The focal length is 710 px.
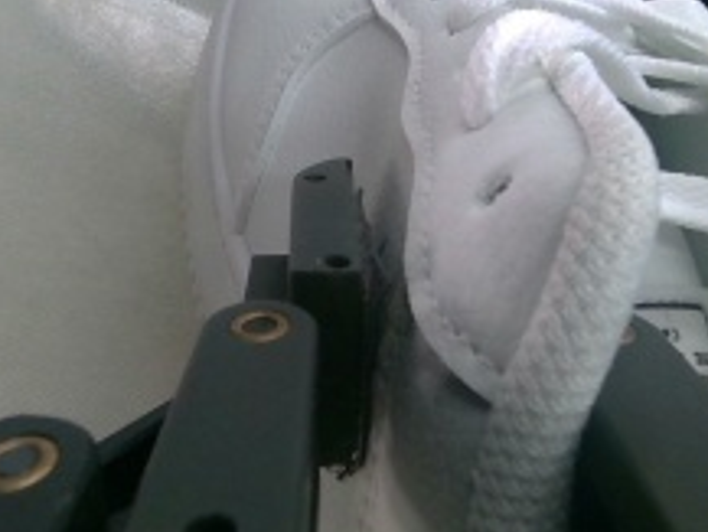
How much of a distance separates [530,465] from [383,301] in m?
0.03

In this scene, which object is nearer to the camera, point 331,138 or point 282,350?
point 282,350

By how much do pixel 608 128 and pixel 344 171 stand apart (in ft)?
0.14

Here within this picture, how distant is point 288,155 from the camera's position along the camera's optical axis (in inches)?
5.14

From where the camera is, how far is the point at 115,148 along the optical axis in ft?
0.62

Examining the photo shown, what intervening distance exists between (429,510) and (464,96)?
4.9cm

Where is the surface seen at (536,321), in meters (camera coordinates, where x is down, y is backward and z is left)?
(0.005, -0.070, -0.018)

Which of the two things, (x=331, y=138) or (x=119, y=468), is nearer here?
(x=119, y=468)

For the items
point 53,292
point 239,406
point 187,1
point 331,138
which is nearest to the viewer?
point 239,406

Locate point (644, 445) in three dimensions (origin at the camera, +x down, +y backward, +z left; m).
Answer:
(0.015, -0.061, -0.025)

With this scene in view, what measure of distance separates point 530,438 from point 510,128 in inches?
1.42

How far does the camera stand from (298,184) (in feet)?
0.34

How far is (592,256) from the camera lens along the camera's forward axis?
0.07m

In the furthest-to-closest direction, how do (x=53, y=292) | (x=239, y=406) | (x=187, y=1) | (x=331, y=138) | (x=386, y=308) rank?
1. (x=187, y=1)
2. (x=53, y=292)
3. (x=331, y=138)
4. (x=386, y=308)
5. (x=239, y=406)

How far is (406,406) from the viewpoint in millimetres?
82

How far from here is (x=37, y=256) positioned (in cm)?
15.9

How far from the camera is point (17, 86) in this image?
0.18 meters

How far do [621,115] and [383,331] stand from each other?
38 millimetres

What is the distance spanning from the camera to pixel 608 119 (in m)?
0.08

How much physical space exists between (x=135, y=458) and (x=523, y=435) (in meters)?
0.04

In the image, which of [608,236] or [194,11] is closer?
[608,236]

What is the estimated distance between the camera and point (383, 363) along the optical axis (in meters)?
0.09

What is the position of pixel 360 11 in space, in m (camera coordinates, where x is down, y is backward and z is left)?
(-0.044, -0.121, -0.001)
